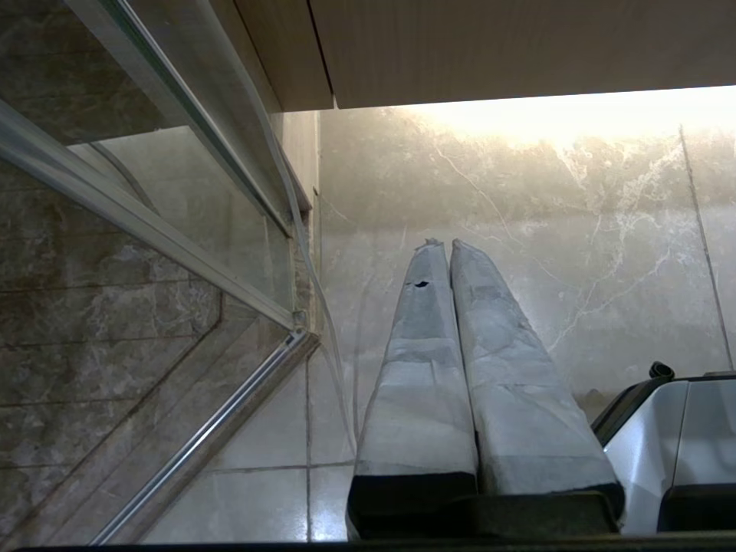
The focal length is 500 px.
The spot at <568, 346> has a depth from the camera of 0.648 meters.
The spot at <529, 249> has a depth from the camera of 0.687 meters.
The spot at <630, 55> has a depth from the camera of 0.472 meters.
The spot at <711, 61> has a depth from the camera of 0.485 meters.
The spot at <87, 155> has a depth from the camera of 0.261 meters.
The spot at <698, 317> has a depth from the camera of 0.642 meters.
